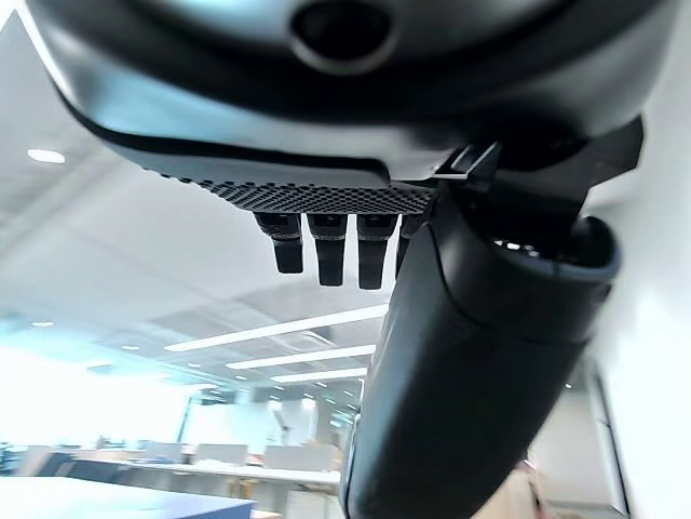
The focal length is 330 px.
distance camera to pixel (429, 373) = 63 mm
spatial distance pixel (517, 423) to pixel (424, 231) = 41 mm
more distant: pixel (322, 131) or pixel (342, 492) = Pixel (342, 492)
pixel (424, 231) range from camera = 64 mm
